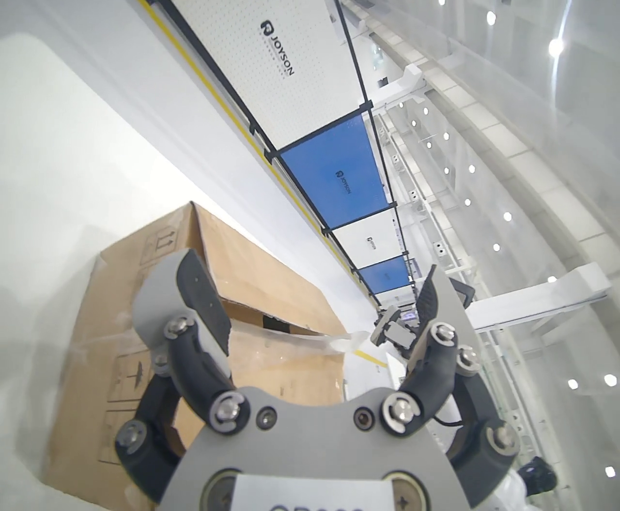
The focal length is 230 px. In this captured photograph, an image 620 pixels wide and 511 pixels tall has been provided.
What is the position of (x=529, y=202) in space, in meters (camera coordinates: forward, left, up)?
(4.171, -4.064, 1.014)

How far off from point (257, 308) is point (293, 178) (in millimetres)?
2705

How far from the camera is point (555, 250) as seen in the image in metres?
3.882

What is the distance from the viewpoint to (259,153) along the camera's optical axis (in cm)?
227.2

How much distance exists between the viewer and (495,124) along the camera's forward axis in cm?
433.1

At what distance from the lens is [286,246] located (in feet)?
7.316

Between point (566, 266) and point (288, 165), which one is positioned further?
point (566, 266)

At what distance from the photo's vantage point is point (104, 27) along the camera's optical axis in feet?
3.315

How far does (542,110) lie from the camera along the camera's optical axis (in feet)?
11.269

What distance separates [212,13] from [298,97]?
2.723 feet

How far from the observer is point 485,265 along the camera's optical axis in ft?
17.450

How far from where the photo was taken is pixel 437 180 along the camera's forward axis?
19.694 feet

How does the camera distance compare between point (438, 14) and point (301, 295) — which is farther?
point (438, 14)

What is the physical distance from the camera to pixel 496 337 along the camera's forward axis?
5.342m

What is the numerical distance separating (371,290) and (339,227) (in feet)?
7.282

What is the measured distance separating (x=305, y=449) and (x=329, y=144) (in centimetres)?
266.0

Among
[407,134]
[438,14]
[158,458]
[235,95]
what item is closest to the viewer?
[158,458]

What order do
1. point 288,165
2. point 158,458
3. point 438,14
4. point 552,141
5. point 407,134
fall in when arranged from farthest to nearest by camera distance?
point 407,134 > point 438,14 > point 552,141 > point 288,165 > point 158,458

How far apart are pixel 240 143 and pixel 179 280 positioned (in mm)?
2198

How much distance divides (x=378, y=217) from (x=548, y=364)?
528.0cm

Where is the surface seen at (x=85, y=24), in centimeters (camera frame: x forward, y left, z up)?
(91.6, 107.0, 107.5)

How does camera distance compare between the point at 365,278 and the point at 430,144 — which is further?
the point at 430,144

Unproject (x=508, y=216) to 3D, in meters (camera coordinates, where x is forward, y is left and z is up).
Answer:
(4.660, -4.032, 0.840)
